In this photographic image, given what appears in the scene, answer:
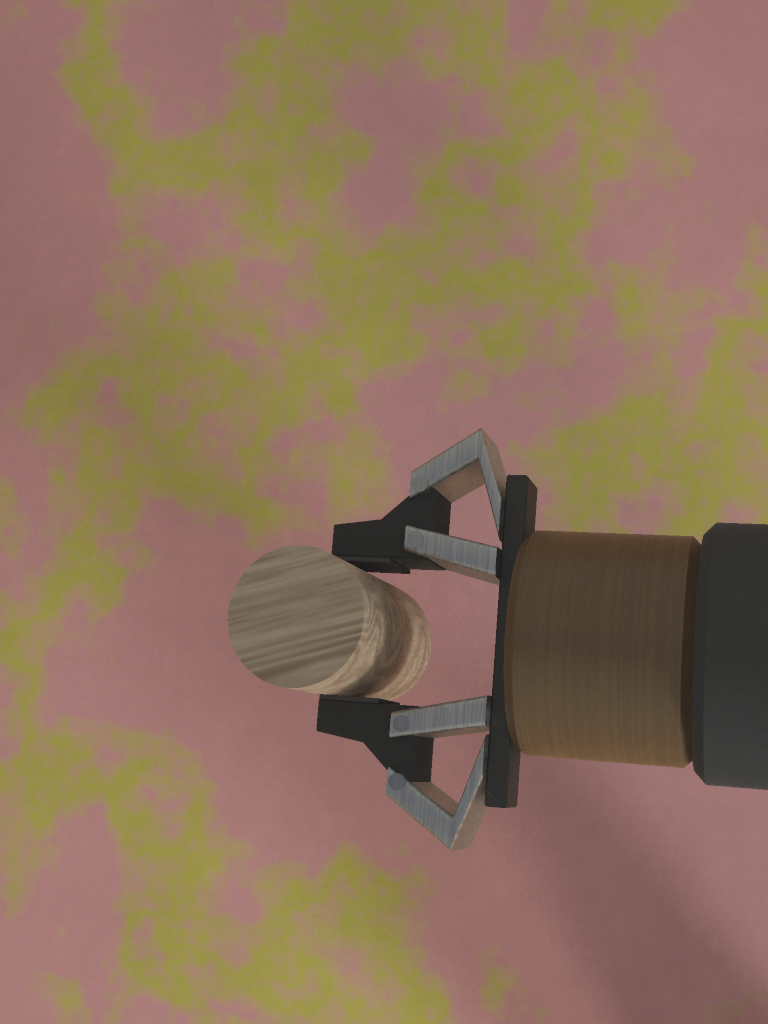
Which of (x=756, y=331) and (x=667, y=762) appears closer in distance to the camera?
(x=667, y=762)

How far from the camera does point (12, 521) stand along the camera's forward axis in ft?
2.201

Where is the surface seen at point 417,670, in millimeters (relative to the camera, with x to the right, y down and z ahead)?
(10, 47, 430)

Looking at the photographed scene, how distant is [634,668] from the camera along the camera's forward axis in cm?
35.6

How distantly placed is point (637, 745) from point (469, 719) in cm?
4.3

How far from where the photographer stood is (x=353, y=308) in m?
0.671

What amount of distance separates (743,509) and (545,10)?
0.246 metres

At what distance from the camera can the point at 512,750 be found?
38.4 cm

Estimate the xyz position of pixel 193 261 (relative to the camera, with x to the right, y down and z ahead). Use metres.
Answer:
(-0.088, -0.115, 0.674)

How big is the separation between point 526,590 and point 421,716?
45 millimetres

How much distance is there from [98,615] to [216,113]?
0.778 ft

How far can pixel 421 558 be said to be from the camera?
394 millimetres

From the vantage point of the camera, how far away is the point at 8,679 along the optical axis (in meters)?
0.668

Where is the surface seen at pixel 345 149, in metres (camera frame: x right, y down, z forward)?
(-0.018, -0.167, 0.674)

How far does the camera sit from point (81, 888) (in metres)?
0.663

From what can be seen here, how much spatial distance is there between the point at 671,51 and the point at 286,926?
435mm

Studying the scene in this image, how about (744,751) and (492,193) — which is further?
(492,193)

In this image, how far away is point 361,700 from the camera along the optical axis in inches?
15.37

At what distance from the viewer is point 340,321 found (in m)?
0.671

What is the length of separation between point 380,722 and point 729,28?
427mm

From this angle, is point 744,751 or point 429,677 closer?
point 744,751
